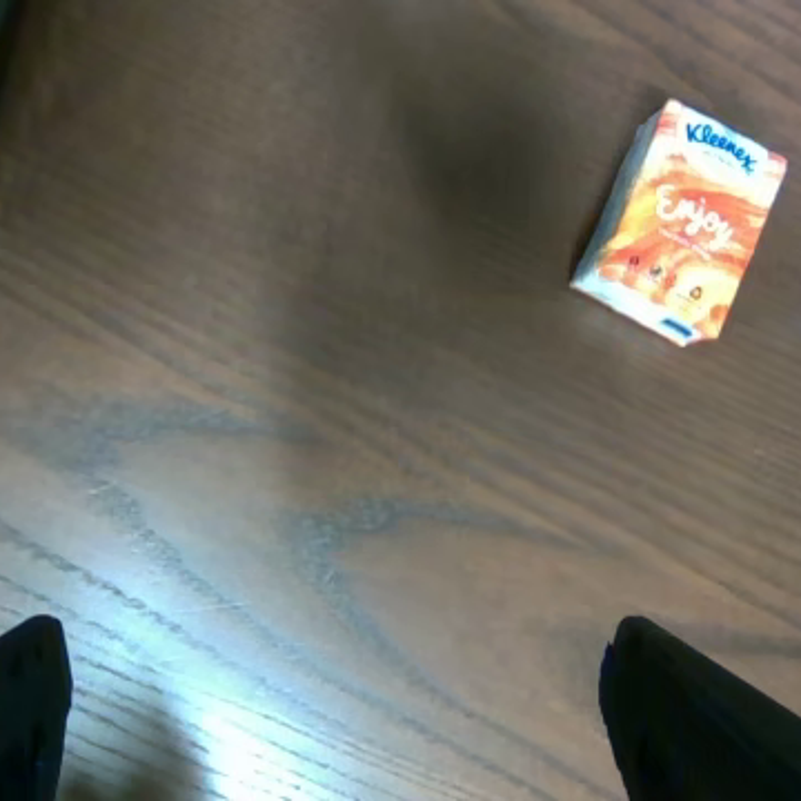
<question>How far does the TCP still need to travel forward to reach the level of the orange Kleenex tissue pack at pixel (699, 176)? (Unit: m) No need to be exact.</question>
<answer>0.19 meters along the approach axis.</answer>
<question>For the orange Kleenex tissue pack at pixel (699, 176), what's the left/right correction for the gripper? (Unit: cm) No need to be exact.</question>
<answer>Roughly 13 centimeters to the right for the orange Kleenex tissue pack at pixel (699, 176).</answer>
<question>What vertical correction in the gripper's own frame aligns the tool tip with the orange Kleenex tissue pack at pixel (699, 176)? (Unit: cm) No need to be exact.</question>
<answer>In the tool frame, the vertical correction needed to align with the orange Kleenex tissue pack at pixel (699, 176) is 3 centimeters up.</answer>
